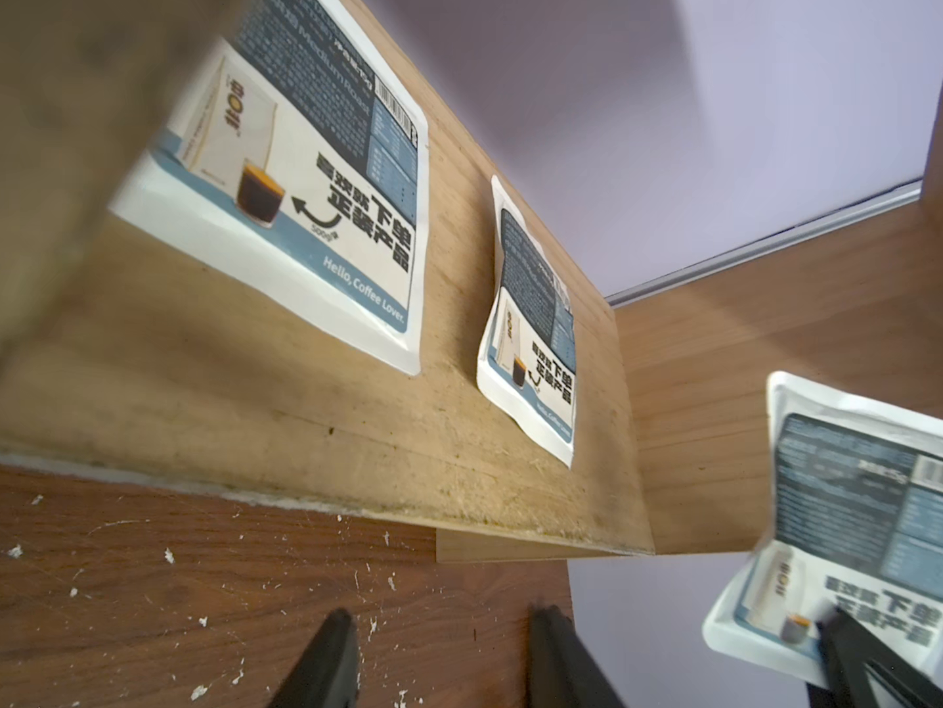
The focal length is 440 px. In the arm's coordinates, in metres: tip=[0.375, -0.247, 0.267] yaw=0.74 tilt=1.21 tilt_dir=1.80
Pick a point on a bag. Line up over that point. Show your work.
Bag: pixel (280, 176)
Spot straight below the gripper: (68, 619)
Offset right in the image ≈ -0.046 m, ignoring height (the point only appears right of the landing spot because of the viewpoint)
Offset up in the image ≈ 0.099 m
Image right, in the arm's axes = (cos(yaw), sin(yaw)) = (cos(0.74), sin(0.74)) = (0.738, 0.674)
Image up, in the arm's axes = (-sin(yaw), cos(yaw)) = (-0.674, 0.738)
Move = offset right · image right + offset up · image up = -0.046 · (0.738, 0.674) + 0.099 · (-0.674, 0.738) = (-0.101, 0.042) m
Target = tip + move = (0.375, -0.247) + (-0.101, 0.042) = (0.274, -0.205) m
Distance to move = √((-0.101)² + 0.042²) = 0.109 m
Lined up already (within 0.02 m)? 0.109 ≥ 0.02, so no
